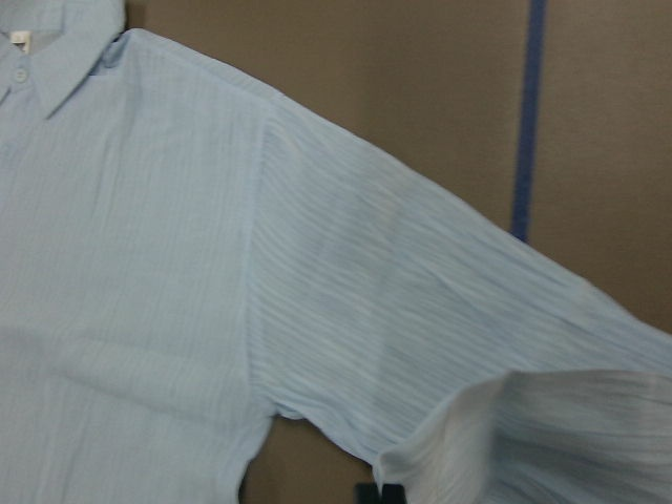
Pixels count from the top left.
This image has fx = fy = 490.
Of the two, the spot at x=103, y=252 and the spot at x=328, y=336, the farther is the spot at x=103, y=252.
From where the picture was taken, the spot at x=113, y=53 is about 396 millimetres away.
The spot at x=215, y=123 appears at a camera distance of 359 millimetres.
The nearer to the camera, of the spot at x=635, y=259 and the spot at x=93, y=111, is the spot at x=635, y=259.
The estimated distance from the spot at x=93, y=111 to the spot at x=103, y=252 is 121 millimetres.
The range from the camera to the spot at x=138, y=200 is 365 millimetres.
